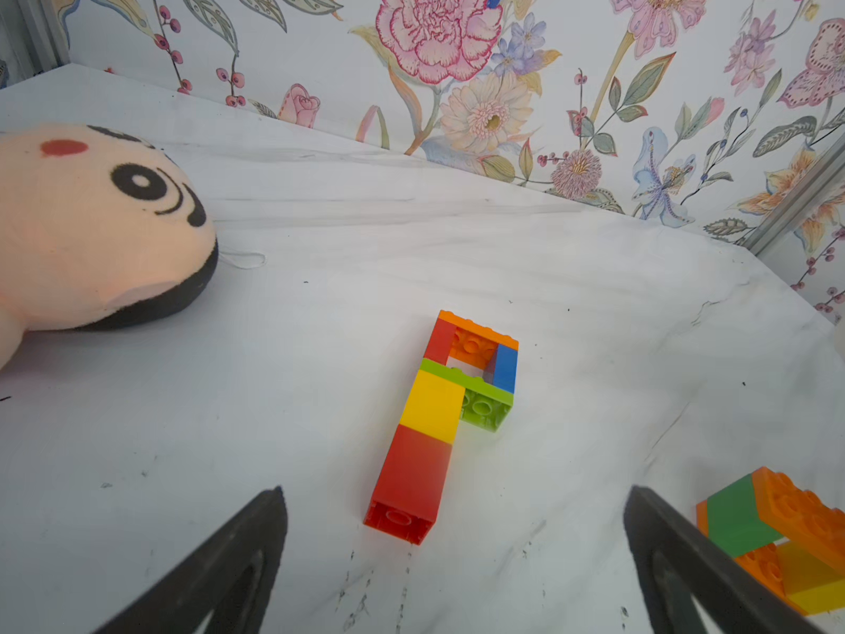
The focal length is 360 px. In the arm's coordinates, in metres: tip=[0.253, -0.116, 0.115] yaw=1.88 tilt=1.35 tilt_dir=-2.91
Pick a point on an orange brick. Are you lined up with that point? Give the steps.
Orange brick: pixel (816, 527)
Spot straight below the gripper: (384, 611)
Offset right in the image: about 0.216 m
Offset up in the image: about 0.034 m
Image right, in the arm's axes = (cos(yaw), sin(yaw)) = (cos(1.88), sin(1.88)) = (-0.304, 0.953)
Image up, in the arm's axes = (-sin(yaw), cos(yaw)) = (-0.953, -0.304)
Move = offset right * image right + offset up * image up = 0.216 * (-0.304, 0.953) + 0.034 * (-0.953, -0.304) = (-0.098, 0.196) m
New position = tip + move = (0.253, -0.116) + (-0.098, 0.196) = (0.155, 0.080) m
Length of the move = sqrt((-0.098)^2 + 0.196^2) = 0.219 m
Lined up (within 0.02 m)? 0.219 >= 0.02, so no
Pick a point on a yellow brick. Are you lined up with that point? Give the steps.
Yellow brick: pixel (432, 412)
Spot straight below the gripper: (384, 611)
Offset right in the image: about 0.009 m
Offset up in the image: about 0.077 m
Image right, in the arm's axes = (cos(yaw), sin(yaw)) = (cos(1.88), sin(1.88)) = (-0.304, 0.953)
Image up, in the arm's axes = (-sin(yaw), cos(yaw)) = (-0.953, -0.304)
Move = offset right * image right + offset up * image up = 0.009 * (-0.304, 0.953) + 0.077 * (-0.953, -0.304) = (-0.076, -0.015) m
New position = tip + move = (0.253, -0.116) + (-0.076, -0.015) = (0.177, -0.131) m
Length of the move = sqrt((-0.076)^2 + (-0.015)^2) = 0.077 m
Lined up (within 0.02 m)? 0.077 >= 0.02, so no
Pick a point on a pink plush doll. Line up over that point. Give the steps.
Pink plush doll: pixel (87, 234)
Spot straight below the gripper: (384, 611)
Offset right in the image: about -0.166 m
Offset up in the image: about 0.104 m
Image right, in the arm's axes = (cos(yaw), sin(yaw)) = (cos(1.88), sin(1.88)) = (-0.304, 0.953)
Image up, in the arm's axes = (-sin(yaw), cos(yaw)) = (-0.953, -0.304)
Move = offset right * image right + offset up * image up = -0.166 * (-0.304, 0.953) + 0.104 * (-0.953, -0.304) = (-0.049, -0.190) m
New position = tip + move = (0.253, -0.116) + (-0.049, -0.190) = (0.204, -0.306) m
Length of the move = sqrt((-0.049)^2 + (-0.190)^2) = 0.196 m
Lined up already (within 0.02 m)? 0.196 >= 0.02, so no
